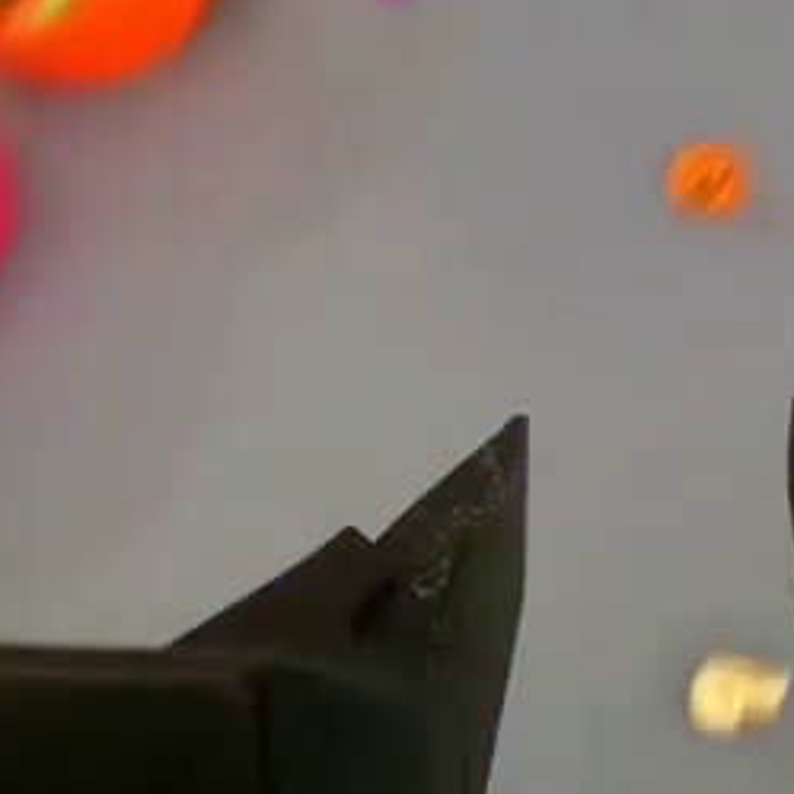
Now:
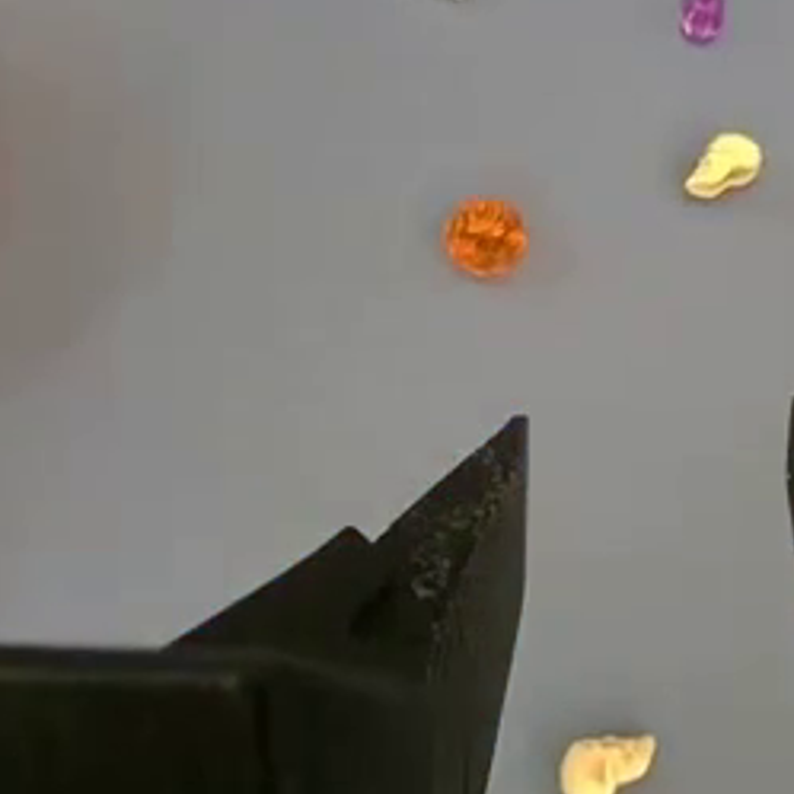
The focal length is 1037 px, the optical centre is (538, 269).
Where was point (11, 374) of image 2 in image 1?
[262, 231]
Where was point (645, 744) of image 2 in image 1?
[780, 670]
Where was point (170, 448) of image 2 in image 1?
[385, 318]
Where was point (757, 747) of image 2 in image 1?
out of view
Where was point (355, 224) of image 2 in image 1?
[585, 153]
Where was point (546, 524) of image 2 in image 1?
[717, 456]
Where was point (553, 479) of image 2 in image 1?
[730, 417]
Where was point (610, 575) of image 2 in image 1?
[771, 517]
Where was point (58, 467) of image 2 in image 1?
[287, 316]
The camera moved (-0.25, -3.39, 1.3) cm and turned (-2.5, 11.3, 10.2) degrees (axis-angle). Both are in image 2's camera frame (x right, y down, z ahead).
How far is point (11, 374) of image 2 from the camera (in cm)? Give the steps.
In image 1: (262, 231)
Lens distortion: small
Without the rotation = (262, 231) rotated by (2.5, -11.3, -10.2) degrees = (21, 254)
Parallax in y = 254 - 374 = -120 px
Pixels from centre = 254 - 269 = -15 px
Depth = (focal length * move down - pixels from centre * move ahead) / parallax = (1037 * (-3.39) - (-15) * 1.3) / (-120) = (-3515.43 - (-19.5)) / (-120) = -3495.93 / (-120) = 29.1 cm
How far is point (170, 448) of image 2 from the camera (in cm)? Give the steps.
In image 1: (385, 318)
Lens distortion: small
Without the rotation = (385, 318) rotated by (2.5, -11.3, -10.2) degrees = (176, 320)
Parallax in y = 320 - 448 = -128 px
Pixels from centre = 320 - 269 = 51 px
Depth = (focal length * move down - pixels from centre * move ahead) / parallax = (1037 * (-3.39) - 51 * 1.3) / (-128) = (-3515.43 - 66.3) / (-128) = -3581.73 / (-128) = 28.0 cm
